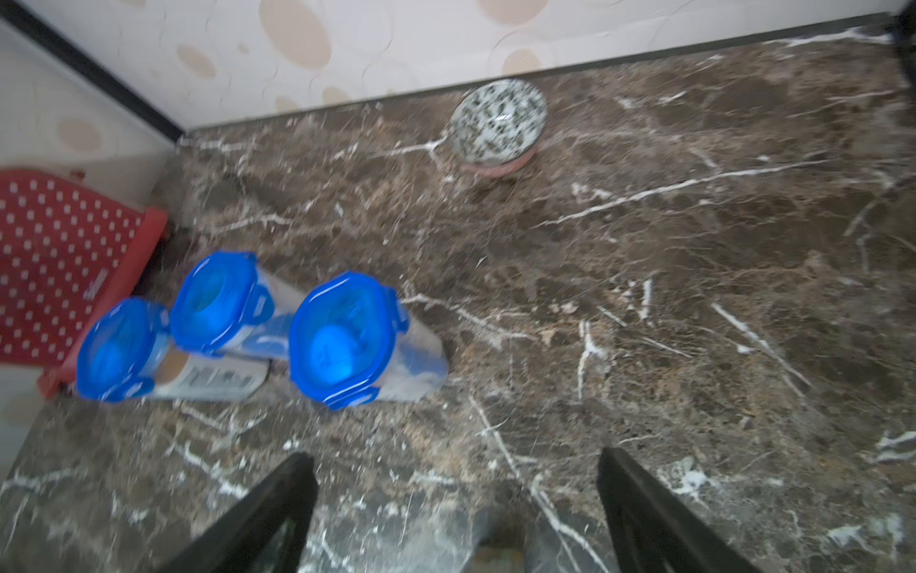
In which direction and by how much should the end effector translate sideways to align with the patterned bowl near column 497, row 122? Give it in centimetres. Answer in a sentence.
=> The off-center distance of the patterned bowl near column 497, row 122 from the gripper centerline is 5.0 cm right.
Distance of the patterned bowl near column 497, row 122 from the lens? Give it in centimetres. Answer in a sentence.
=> Looking through the camera, the patterned bowl near column 497, row 122 is about 41.5 cm away.
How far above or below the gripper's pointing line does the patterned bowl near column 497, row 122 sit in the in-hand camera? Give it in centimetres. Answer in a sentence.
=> In the eye-in-hand camera, the up/down gap between the gripper's aim and the patterned bowl near column 497, row 122 is 7.8 cm up.
